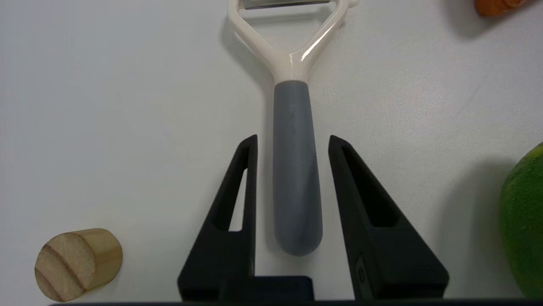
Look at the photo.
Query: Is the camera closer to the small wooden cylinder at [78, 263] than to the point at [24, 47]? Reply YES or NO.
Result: YES
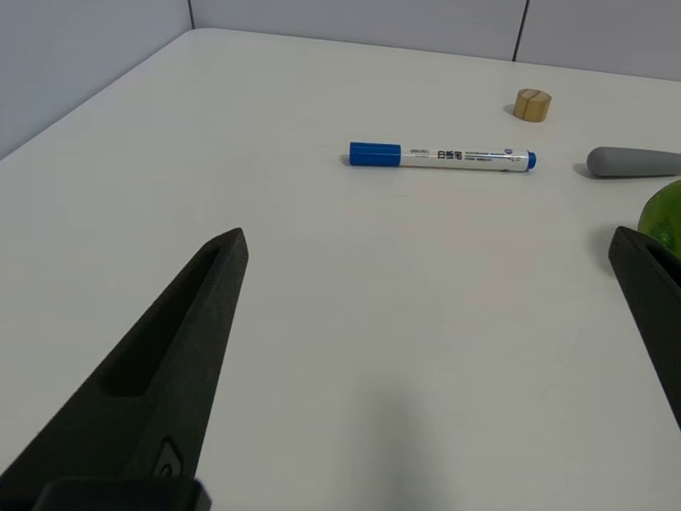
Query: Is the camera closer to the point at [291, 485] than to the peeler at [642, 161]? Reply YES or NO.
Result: YES
